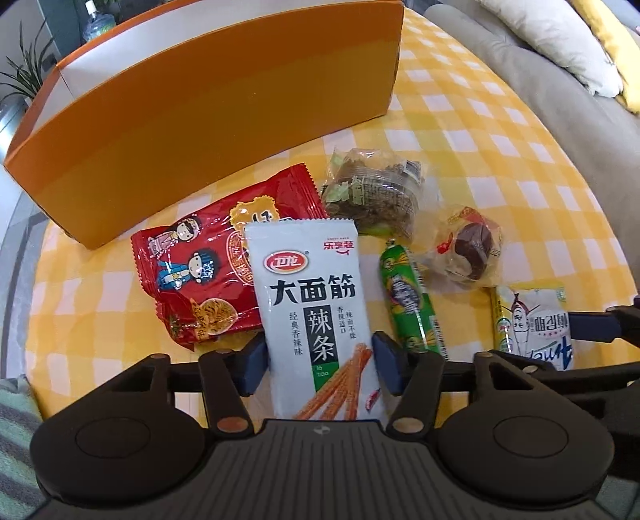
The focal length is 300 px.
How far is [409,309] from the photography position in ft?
0.491

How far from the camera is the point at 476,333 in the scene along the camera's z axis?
163mm

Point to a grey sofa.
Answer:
[560, 100]

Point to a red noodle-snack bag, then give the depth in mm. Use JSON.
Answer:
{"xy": [192, 272], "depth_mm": 151}

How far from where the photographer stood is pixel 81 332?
160mm

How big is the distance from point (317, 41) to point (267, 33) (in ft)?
0.121

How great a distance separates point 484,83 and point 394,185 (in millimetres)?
290

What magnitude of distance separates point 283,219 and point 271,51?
107mm

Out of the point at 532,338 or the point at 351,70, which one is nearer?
the point at 532,338

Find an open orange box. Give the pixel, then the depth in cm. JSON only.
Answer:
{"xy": [200, 120], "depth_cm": 16.1}

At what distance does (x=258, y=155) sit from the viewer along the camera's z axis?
215 millimetres

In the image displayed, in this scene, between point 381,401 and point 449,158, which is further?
point 449,158

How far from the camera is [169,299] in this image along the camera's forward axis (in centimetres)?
14.8

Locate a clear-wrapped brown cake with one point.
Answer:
(372, 191)

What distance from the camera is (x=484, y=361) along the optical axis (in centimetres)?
8.7

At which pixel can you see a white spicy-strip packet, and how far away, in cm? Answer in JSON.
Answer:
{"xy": [311, 304], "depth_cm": 13.5}

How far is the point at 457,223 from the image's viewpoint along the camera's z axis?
0.169 metres

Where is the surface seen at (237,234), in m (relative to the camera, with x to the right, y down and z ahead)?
(-0.046, -0.019, 0.159)

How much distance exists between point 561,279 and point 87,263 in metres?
0.369

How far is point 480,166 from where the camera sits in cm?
22.0

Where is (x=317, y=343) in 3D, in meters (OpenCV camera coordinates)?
(-0.002, 0.034, 0.132)

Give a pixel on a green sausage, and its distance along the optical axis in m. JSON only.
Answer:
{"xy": [412, 304], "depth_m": 0.150}

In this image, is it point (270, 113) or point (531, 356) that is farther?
point (270, 113)
